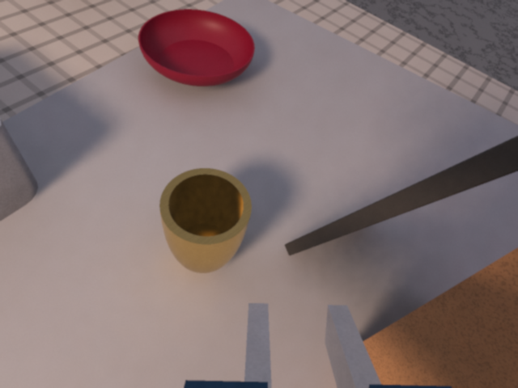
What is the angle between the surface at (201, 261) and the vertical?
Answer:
approximately 4°
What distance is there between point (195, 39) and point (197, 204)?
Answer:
approximately 198 millimeters
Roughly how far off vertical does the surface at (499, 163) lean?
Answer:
approximately 0°
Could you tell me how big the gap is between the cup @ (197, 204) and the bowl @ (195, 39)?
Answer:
approximately 110 millimeters
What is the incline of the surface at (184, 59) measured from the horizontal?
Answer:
approximately 0°
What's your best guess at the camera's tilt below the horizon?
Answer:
approximately 54°
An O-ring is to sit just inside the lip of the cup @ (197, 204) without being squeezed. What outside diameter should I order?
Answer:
approximately 39 millimeters
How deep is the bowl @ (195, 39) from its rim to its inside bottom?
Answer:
approximately 21 millimeters
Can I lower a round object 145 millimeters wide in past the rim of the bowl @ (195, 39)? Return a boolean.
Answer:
false
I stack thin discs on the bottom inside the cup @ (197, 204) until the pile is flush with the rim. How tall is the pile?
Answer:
approximately 46 millimeters
